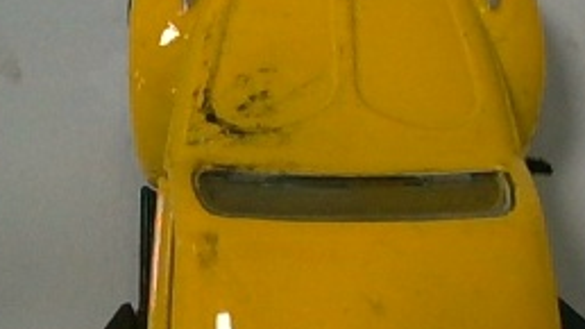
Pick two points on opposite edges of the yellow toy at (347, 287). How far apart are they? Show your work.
True span ~ 3.7 cm
Endpoints: (147, 297), (553, 278)
Span in the image = sqrt((553 - 147)**2 + (297 - 278)**2) = 406 px
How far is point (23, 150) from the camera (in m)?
0.117
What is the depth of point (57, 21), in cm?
12.1
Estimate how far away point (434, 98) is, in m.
0.091
